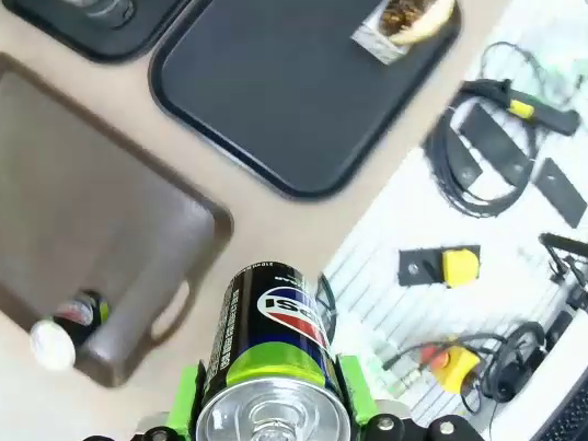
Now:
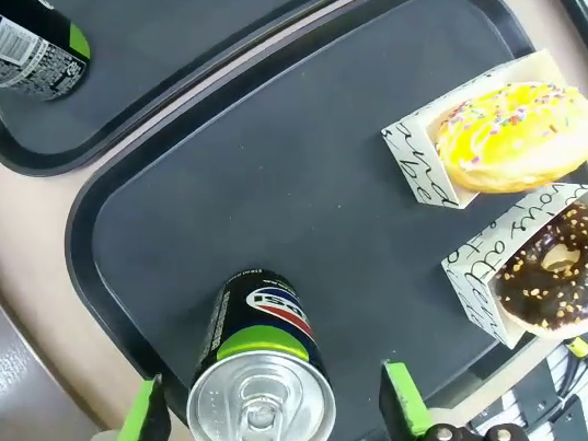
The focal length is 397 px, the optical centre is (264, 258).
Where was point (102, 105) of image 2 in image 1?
[148, 20]
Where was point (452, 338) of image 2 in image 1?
[380, 77]
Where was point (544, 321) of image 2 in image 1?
[402, 25]
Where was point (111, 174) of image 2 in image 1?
[164, 47]
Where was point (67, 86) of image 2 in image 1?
[128, 15]
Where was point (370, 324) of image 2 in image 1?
[325, 79]
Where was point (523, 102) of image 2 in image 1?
out of view
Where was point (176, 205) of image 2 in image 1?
[202, 50]
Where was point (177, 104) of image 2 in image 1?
[187, 8]
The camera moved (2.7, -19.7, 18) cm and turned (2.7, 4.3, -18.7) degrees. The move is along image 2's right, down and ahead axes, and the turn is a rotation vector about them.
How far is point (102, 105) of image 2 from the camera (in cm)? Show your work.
In image 1: (148, 20)
Lens distortion: too large to triangulate
Depth by eye ≈ 21.3 cm
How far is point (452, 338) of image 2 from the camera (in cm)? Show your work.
In image 1: (380, 77)
Lens distortion: too large to triangulate
Depth by eye ≈ 25.3 cm
